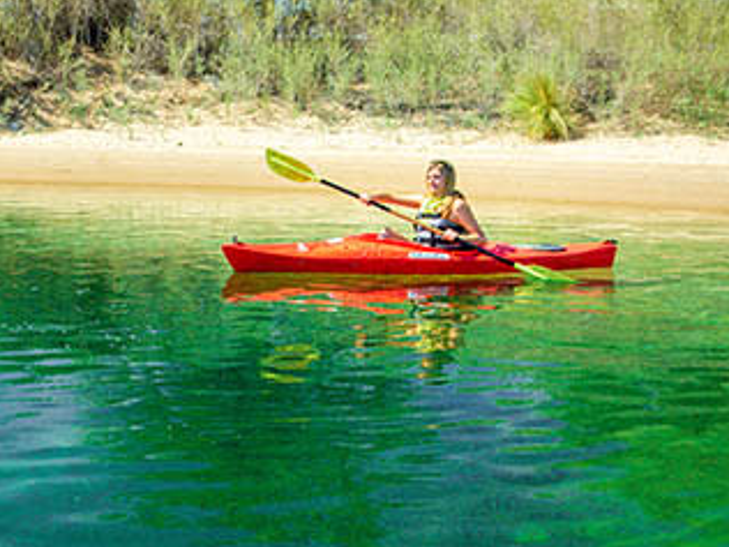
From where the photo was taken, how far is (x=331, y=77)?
2235 centimetres

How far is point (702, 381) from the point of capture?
638 cm

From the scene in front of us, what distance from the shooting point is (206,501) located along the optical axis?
164 inches

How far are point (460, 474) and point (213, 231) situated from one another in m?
7.62

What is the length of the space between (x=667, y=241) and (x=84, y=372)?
7813 millimetres

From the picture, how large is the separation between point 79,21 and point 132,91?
3.03 meters

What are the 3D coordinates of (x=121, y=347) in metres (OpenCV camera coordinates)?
(-1.49, 0.45, 6.54)

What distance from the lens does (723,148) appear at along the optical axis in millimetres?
18667

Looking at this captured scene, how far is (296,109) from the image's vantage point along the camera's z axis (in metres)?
21.4

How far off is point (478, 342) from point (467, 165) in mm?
9836

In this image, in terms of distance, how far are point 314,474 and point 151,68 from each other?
20309mm

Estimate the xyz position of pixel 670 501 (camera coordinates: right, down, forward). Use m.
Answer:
(1.16, 0.88, 4.53)

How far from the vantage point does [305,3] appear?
80.0 ft

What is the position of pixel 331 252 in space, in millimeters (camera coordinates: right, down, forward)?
(-291, -178, 9059)

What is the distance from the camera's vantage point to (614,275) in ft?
32.0

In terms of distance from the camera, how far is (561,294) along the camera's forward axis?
9025 mm

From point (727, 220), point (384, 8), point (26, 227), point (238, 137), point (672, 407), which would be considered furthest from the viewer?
point (384, 8)

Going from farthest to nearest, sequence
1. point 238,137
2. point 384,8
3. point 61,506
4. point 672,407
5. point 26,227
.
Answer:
point 384,8 → point 238,137 → point 26,227 → point 672,407 → point 61,506

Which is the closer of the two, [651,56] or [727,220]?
[727,220]

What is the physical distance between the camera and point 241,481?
14.4ft

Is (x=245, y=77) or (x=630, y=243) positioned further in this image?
(x=245, y=77)

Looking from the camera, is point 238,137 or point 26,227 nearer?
point 26,227

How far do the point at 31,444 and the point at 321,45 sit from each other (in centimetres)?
1911
